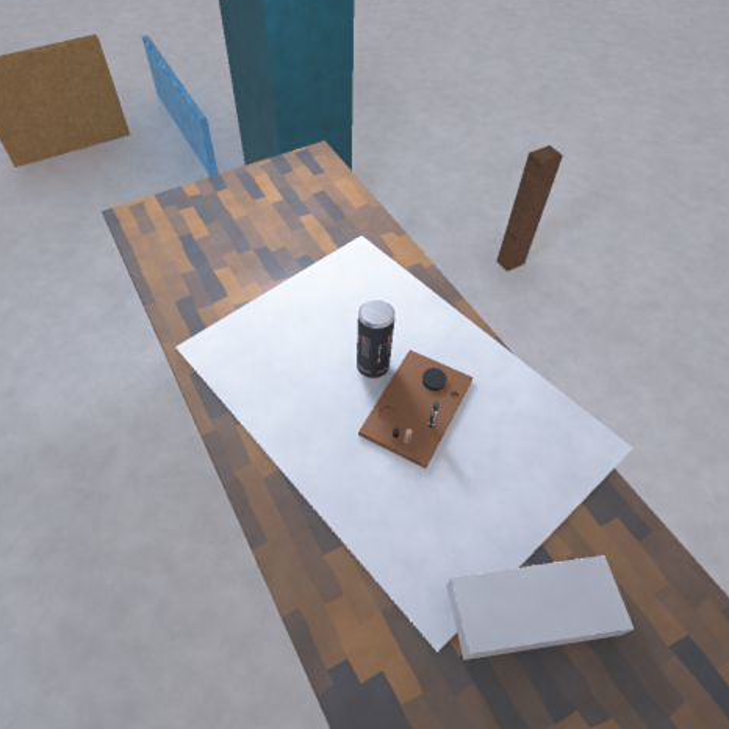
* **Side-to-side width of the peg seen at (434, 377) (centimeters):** 3.7cm
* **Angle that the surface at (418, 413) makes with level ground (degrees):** 0 deg
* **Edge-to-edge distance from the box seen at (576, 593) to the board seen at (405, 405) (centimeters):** 15.9cm
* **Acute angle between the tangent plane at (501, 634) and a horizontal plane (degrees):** 0 deg
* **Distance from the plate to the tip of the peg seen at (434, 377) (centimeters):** 0.9cm
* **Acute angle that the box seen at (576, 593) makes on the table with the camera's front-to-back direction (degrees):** 78 deg
